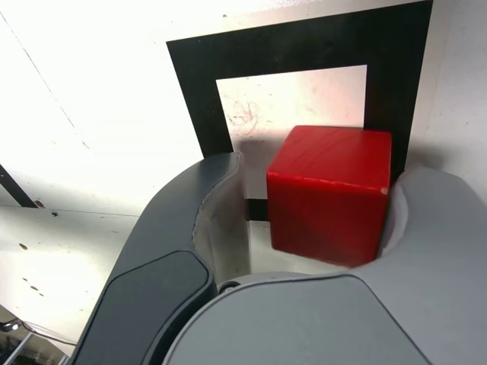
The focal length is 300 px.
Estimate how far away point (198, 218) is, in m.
0.088
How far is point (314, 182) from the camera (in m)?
0.103
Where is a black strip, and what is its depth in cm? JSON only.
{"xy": [12, 188], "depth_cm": 23.7}
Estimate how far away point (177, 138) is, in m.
0.157
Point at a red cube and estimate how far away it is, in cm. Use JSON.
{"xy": [329, 174], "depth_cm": 10.3}
